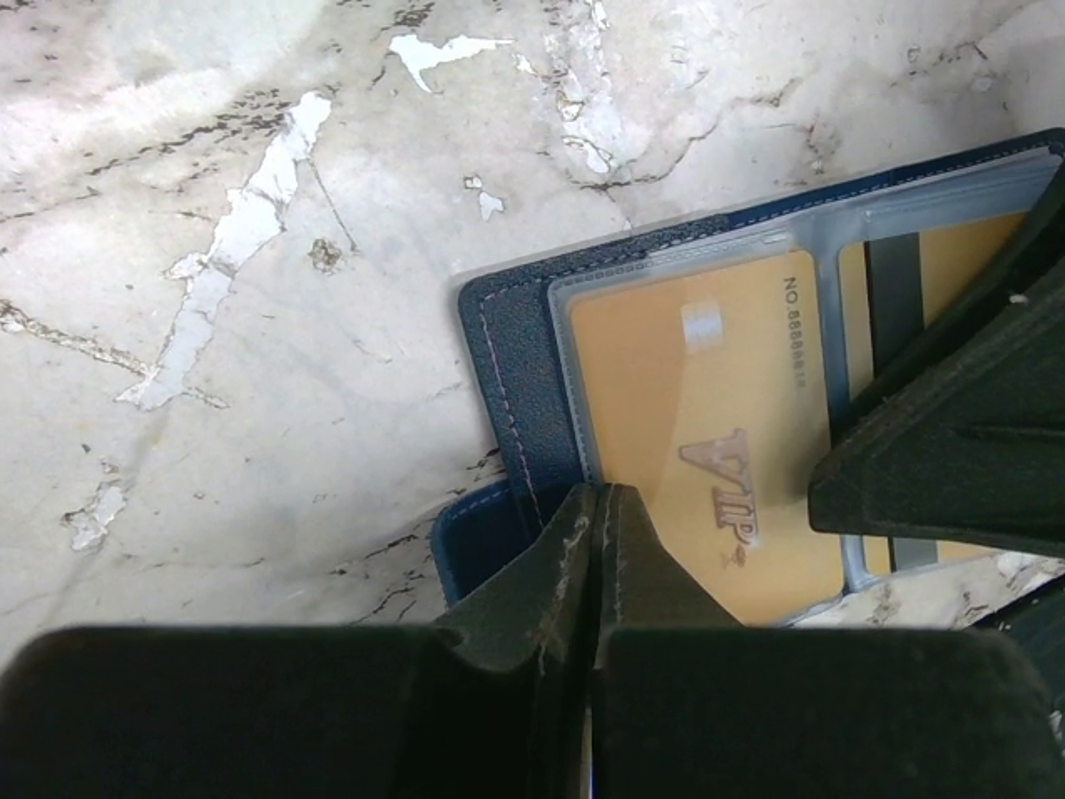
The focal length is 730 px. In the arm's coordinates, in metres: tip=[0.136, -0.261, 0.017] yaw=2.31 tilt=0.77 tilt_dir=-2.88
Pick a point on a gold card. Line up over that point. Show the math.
Gold card: pixel (686, 395)
Spot straight below the gripper: (591, 489)
Error right in the image ≈ 0.019 m
Error up in the image ≈ 0.021 m
Image right, in the arm's axes = (cos(yaw), sin(yaw)) = (cos(2.31), sin(2.31)) = (-0.674, 0.739)
Image up, in the arm's axes = (-sin(yaw), cos(yaw)) = (-0.739, -0.674)
Move = error right × image right + error up × image up = 0.019 × (-0.674, 0.739) + 0.021 × (-0.739, -0.674) = (-0.028, 0.000) m
Goal = tip + move = (0.136, -0.261) + (-0.028, 0.000) = (0.108, -0.261) m
Length of the move = √((-0.028)² + 0.000²) = 0.028 m
Lined up before the move (within 0.02 m)? 0.028 ≥ 0.02, so no
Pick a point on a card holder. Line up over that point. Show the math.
Card holder: pixel (509, 358)
Spot straight below the gripper: (591, 489)
Error right in the image ≈ -0.018 m
Error up in the image ≈ 0.030 m
Image right, in the arm's axes = (cos(yaw), sin(yaw)) = (cos(2.31), sin(2.31)) = (-0.674, 0.739)
Image up, in the arm's axes = (-sin(yaw), cos(yaw)) = (-0.739, -0.674)
Move = error right × image right + error up × image up = -0.018 × (-0.674, 0.739) + 0.030 × (-0.739, -0.674) = (-0.010, -0.034) m
Goal = tip + move = (0.136, -0.261) + (-0.010, -0.034) = (0.126, -0.295) m
Length of the move = √((-0.010)² + (-0.034)²) = 0.035 m
Lined up before the move (within 0.02 m)? 0.035 ≥ 0.02, so no
